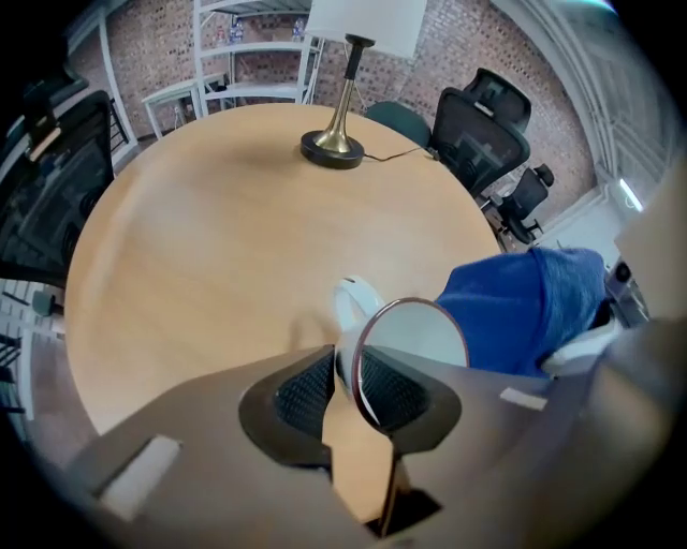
<question>What's the camera depth reading for the surface at (263, 287)? A rough figure will do.</question>
<answer>16 cm</answer>
<question>Find the distance between the surface at (412, 135) and the camera. A rough figure will do.</question>
<answer>71 cm</answer>
<question>Which one is less deep in the scene, the surface at (386, 290) or the surface at (467, 205)?</question>
<answer>the surface at (386, 290)</answer>
<question>What depth does the camera see the surface at (287, 294) at? A rough figure will do.</question>
<answer>16 cm</answer>
<question>Estimate, in the real 3D scene, the distance from the surface at (334, 335) to the surface at (386, 290). A rough figure will do.</question>
<answer>8 cm</answer>
<question>From the camera's point of view, which is nearer: the surface at (334, 335) or the surface at (436, 243)?</question>
<answer>the surface at (334, 335)</answer>
<question>Please compute the straight-line distance between the surface at (412, 135) and the surface at (287, 294). A rough figure will do.</question>
<answer>104 cm</answer>
